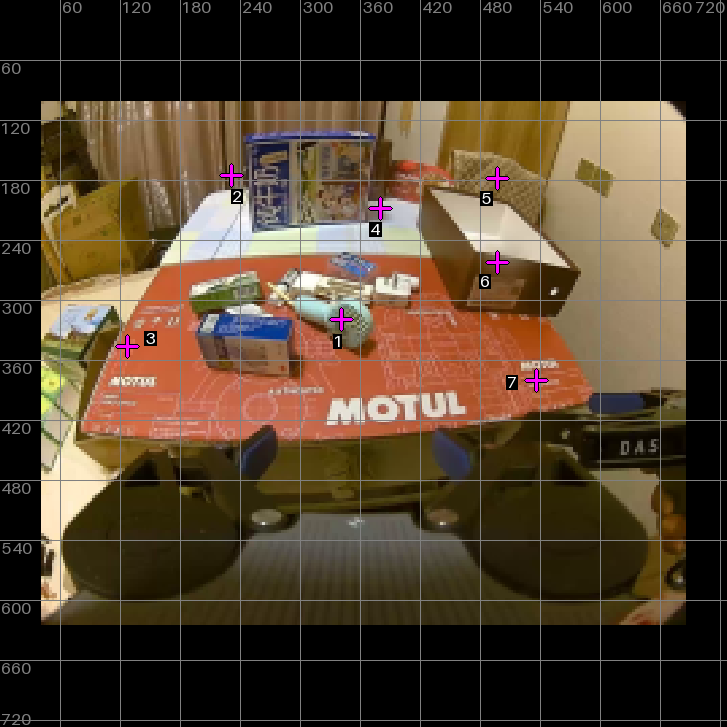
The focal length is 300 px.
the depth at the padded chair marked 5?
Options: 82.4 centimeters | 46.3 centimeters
82.4 centimeters
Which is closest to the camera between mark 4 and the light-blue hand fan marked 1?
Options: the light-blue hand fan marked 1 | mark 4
the light-blue hand fan marked 1
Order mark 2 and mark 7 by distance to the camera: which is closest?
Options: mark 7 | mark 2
mark 7
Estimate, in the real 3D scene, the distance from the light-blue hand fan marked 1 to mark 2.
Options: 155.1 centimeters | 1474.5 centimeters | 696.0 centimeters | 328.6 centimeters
155.1 centimeters
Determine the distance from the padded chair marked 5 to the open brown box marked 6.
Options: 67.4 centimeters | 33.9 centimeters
67.4 centimeters
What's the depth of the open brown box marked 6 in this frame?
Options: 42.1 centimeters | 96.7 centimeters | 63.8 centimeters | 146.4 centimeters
42.1 centimeters
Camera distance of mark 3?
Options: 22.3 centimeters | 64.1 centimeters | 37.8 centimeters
37.8 centimeters
